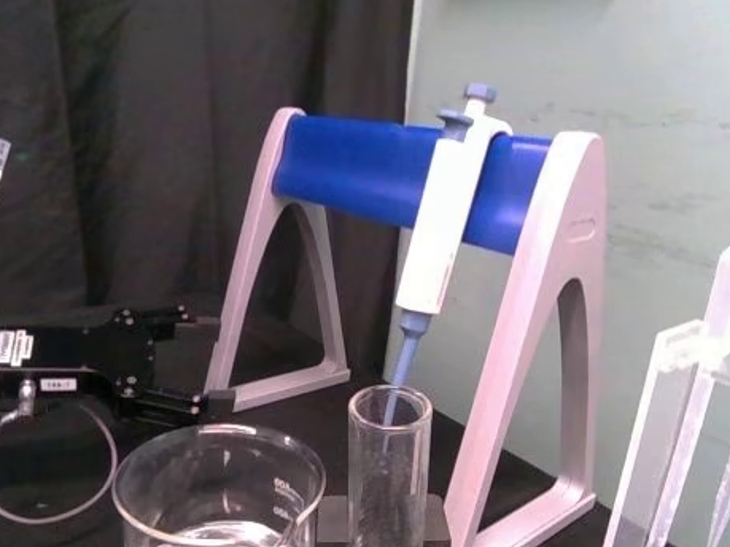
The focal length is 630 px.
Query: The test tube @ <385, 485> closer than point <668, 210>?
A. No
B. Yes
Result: B
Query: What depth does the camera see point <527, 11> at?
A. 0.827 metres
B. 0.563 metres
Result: A
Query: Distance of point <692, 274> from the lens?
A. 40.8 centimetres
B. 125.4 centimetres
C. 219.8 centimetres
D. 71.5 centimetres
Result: D
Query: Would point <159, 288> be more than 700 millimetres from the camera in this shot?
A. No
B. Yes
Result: B
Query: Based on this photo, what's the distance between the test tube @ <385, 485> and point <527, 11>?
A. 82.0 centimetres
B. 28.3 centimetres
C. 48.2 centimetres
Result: A
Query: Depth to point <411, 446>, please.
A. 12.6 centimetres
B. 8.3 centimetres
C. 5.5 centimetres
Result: A
